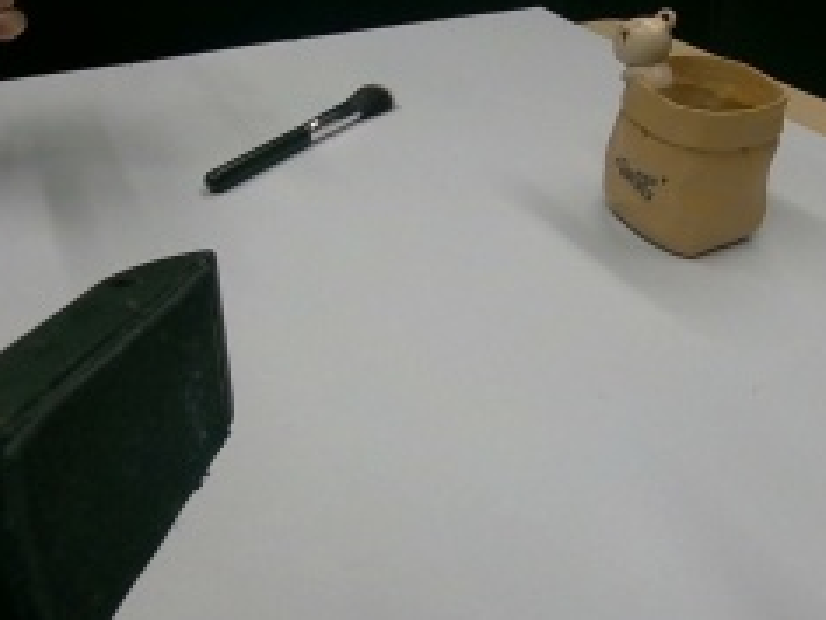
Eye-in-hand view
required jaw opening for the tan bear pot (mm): 75
